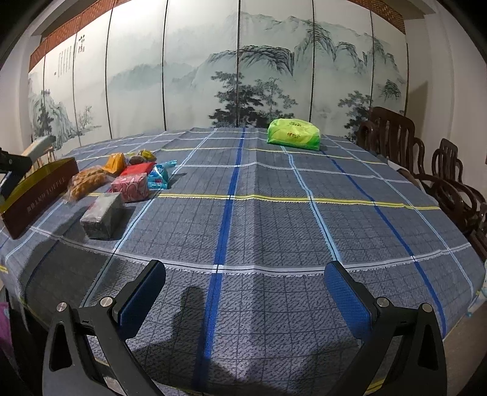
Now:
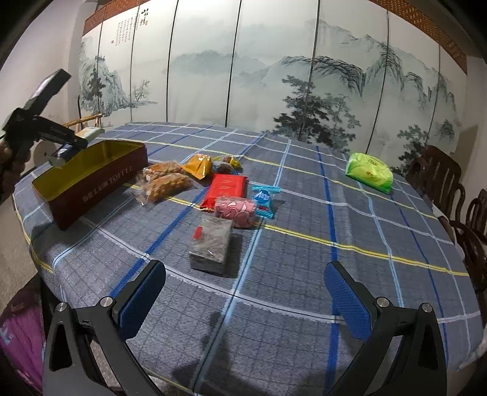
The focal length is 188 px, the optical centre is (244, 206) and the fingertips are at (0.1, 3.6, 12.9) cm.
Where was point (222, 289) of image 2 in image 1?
[106, 250]
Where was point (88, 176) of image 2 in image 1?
[28, 190]
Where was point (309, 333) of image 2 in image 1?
[180, 285]
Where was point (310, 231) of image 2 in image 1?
[205, 191]
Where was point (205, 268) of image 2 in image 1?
[97, 235]
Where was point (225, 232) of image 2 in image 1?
[110, 200]
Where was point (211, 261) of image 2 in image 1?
[95, 225]
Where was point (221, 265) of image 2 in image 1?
[103, 227]
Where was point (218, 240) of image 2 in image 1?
[103, 207]
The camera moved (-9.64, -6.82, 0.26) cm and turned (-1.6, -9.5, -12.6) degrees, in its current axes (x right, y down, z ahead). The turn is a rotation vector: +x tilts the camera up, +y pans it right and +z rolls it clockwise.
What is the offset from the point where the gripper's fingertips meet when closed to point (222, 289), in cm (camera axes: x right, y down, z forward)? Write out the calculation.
Same point in image 1: (106, 250)
Lens distortion: too large to triangulate
Depth by eye ≈ 16.6 cm
Right of the camera ≈ -2.0 cm
Down from the camera ≈ 7.9 cm
From the fingertips = (right, down, depth) - fingertips = (-2.0, 7.9, 16.6) - (0.1, 3.6, 12.9) = (-2.1, 4.3, 3.7) cm
Would closing now pinch that exact spot? no
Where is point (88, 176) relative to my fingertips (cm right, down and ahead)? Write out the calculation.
Same point in image 1: (28, 190)
Lens distortion: too large to triangulate
Depth by eye ≈ 21.1 cm
Right of the camera ≈ -23.9 cm
Down from the camera ≈ -4.6 cm
From the fingertips = (right, down, depth) - fingertips = (-23.9, -4.6, 21.1) - (0.1, 3.6, 12.9) = (-24.0, -8.2, 8.2) cm
Would closing now pinch that exact spot? no
